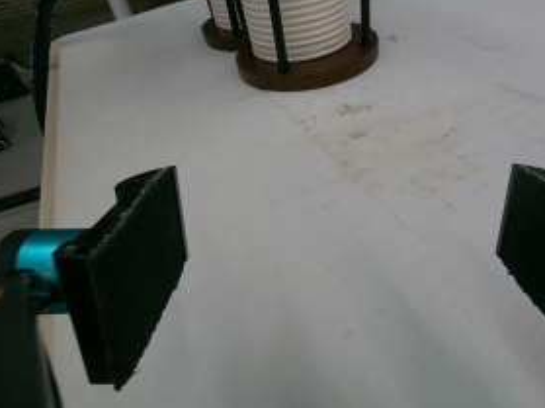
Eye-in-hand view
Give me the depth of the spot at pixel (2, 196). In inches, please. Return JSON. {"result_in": 62.5}
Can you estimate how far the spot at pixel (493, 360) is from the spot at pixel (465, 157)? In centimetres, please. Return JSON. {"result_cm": 10.7}
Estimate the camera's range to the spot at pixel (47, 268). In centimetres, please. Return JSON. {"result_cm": 8.0}
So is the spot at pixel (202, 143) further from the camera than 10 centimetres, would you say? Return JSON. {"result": true}
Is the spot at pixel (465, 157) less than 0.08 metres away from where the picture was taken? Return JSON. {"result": false}
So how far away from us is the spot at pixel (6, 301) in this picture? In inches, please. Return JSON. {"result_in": 2.6}
